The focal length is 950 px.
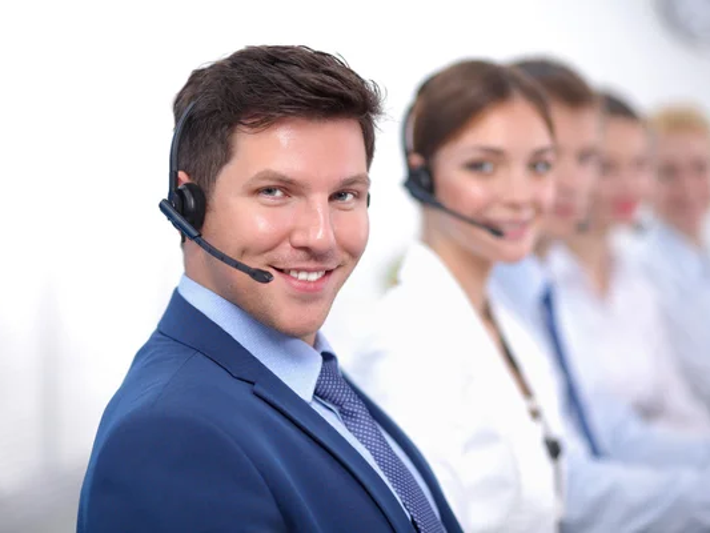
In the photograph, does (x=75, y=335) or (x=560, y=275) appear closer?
(x=75, y=335)

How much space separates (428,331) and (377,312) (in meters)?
0.08

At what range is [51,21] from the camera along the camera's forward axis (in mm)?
1569

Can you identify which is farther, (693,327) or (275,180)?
(693,327)

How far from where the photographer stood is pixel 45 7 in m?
1.57

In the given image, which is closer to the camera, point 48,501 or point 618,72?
point 48,501

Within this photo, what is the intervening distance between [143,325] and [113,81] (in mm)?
435

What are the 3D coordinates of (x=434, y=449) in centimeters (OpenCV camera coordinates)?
(11, 25, 129)

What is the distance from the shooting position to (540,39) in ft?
8.73

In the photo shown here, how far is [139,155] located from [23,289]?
300 millimetres

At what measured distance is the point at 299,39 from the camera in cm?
171

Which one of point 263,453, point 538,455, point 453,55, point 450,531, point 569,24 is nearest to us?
point 263,453

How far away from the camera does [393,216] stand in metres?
2.10

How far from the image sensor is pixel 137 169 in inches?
64.7

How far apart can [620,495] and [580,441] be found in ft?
0.64

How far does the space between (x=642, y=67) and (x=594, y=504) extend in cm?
209

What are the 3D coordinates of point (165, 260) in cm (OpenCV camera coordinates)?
(-34, -1, 171)

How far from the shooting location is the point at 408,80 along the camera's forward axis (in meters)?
1.85

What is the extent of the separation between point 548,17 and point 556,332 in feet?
4.02

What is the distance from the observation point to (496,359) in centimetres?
146

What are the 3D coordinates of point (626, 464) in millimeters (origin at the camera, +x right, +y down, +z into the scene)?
(551, 401, 1944)

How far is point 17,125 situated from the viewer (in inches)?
61.0

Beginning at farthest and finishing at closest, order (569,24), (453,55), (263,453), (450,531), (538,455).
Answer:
(569,24)
(453,55)
(538,455)
(450,531)
(263,453)
